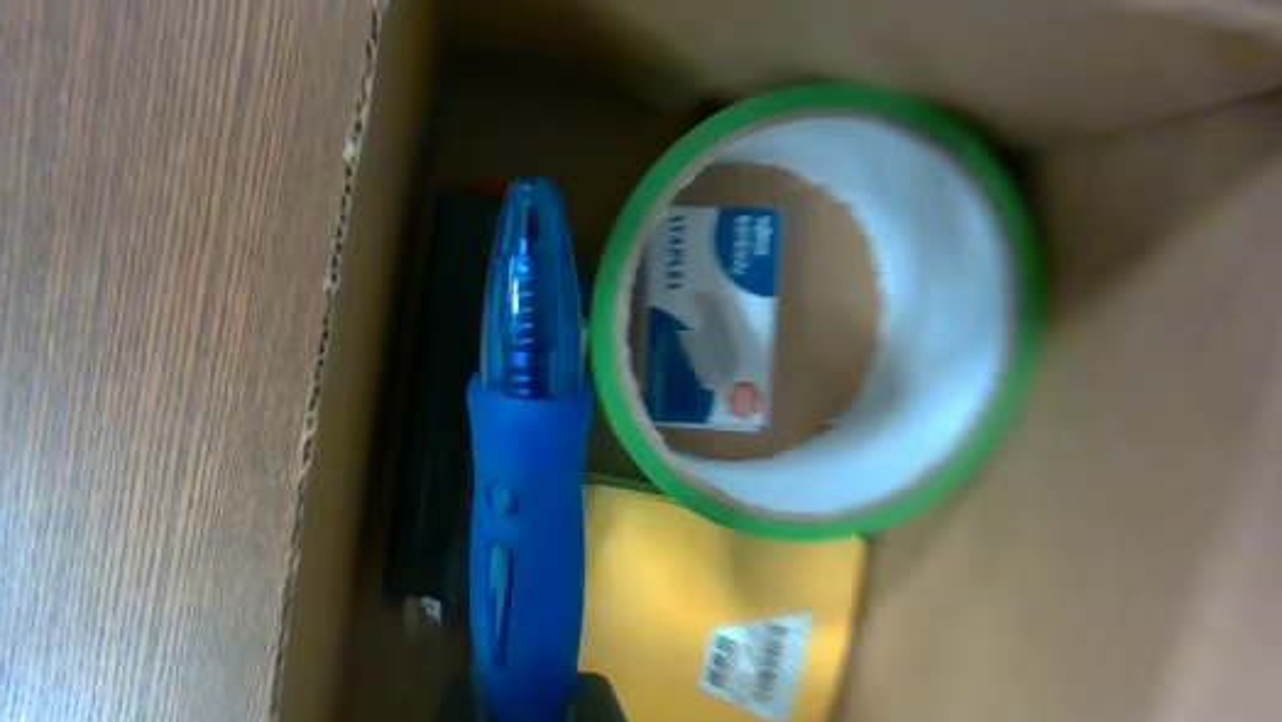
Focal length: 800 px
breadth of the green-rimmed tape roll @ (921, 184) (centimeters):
9
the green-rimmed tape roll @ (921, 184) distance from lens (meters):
0.16
